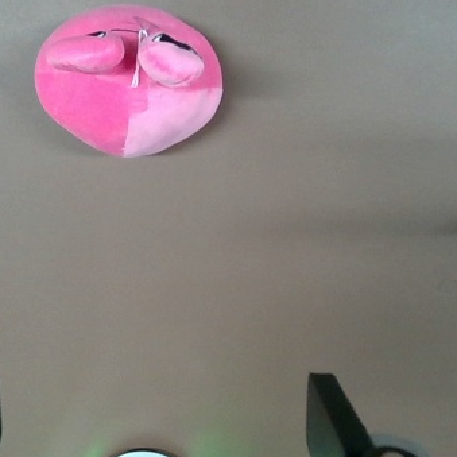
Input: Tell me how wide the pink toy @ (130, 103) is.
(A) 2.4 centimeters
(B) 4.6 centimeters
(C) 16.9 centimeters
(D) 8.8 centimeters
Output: (C)
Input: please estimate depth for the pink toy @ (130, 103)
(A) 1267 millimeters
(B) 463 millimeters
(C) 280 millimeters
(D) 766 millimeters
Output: (B)
